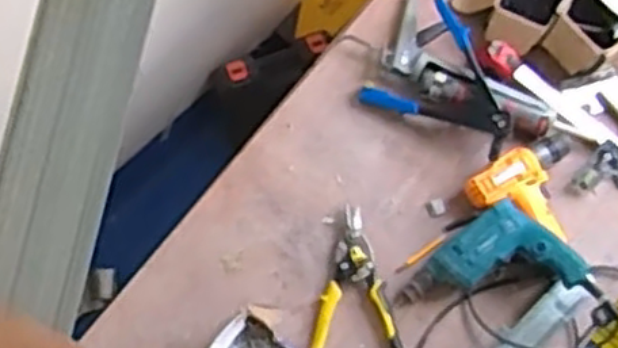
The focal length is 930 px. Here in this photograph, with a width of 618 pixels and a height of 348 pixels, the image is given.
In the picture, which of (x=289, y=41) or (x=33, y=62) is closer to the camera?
(x=33, y=62)

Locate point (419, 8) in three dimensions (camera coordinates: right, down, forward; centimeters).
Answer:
(18.8, -28.3, 159.8)

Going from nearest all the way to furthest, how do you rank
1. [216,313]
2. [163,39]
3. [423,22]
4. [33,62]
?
[33,62]
[216,313]
[423,22]
[163,39]

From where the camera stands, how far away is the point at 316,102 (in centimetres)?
153.4

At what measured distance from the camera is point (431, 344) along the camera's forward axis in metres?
1.449

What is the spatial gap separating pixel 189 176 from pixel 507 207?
0.894 meters

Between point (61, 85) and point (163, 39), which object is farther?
point (163, 39)

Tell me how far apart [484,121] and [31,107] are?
3.770ft

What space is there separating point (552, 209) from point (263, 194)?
454 mm

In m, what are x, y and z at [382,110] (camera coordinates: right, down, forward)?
(0.120, -0.104, 1.521)

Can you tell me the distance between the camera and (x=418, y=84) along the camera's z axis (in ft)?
4.932

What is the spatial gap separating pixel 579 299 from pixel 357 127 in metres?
0.437

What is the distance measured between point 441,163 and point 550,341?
32.2 centimetres

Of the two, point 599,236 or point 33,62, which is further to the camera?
point 599,236

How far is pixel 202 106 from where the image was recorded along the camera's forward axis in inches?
82.66

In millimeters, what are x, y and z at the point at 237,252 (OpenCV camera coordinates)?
(-113, 125, 1469)

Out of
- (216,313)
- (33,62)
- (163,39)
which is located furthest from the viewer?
(163,39)

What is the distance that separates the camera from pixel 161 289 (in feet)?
4.778

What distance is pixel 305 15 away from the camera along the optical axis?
7.297 feet

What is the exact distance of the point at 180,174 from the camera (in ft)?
6.933

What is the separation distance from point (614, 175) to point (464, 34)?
33.0 cm

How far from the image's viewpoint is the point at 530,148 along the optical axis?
4.855 ft

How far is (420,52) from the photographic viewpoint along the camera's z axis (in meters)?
1.502
